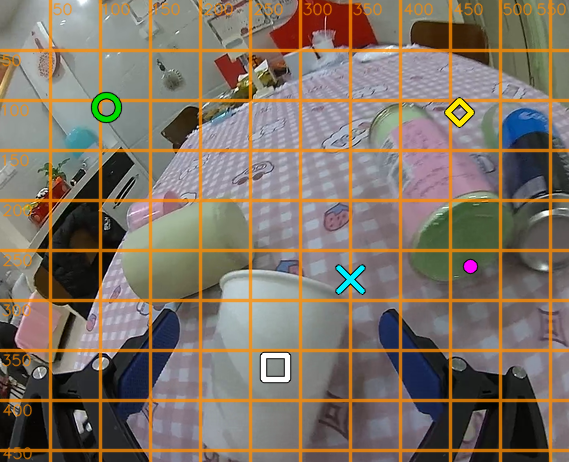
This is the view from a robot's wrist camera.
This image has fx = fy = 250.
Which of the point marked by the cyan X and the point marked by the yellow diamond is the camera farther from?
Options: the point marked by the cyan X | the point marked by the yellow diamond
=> the point marked by the yellow diamond
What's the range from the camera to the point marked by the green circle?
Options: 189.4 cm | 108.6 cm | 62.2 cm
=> 108.6 cm
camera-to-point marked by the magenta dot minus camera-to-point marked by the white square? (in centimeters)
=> 2.5 cm
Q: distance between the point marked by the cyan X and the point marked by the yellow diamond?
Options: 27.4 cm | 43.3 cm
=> 27.4 cm
